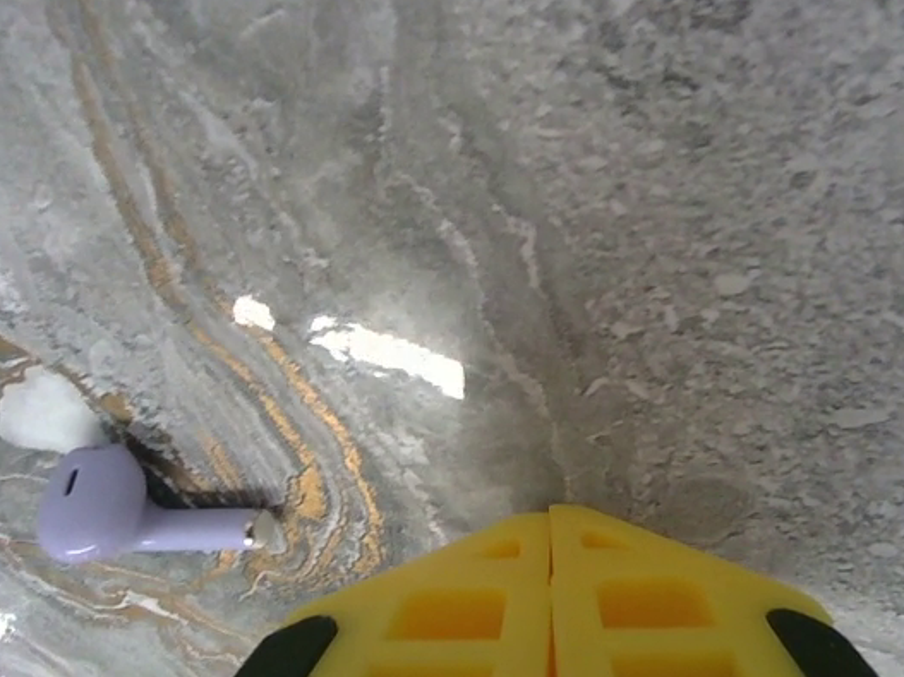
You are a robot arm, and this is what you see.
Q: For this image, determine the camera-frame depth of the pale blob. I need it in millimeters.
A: about 102 millimetres
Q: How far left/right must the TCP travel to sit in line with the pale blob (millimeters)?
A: left by 78 millimetres
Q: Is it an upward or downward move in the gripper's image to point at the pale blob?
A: up
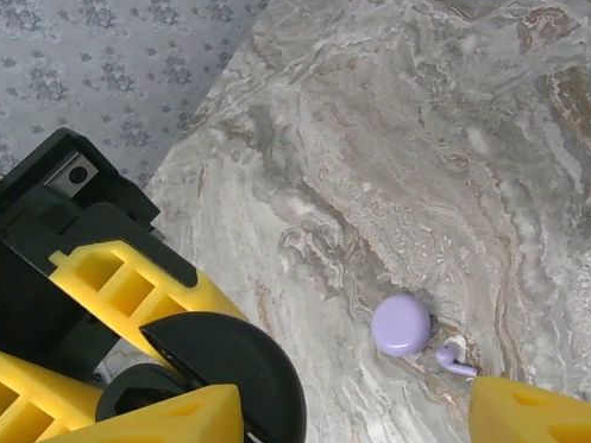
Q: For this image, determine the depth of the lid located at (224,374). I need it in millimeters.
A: about 103 millimetres
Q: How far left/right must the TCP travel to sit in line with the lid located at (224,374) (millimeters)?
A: left by 29 millimetres
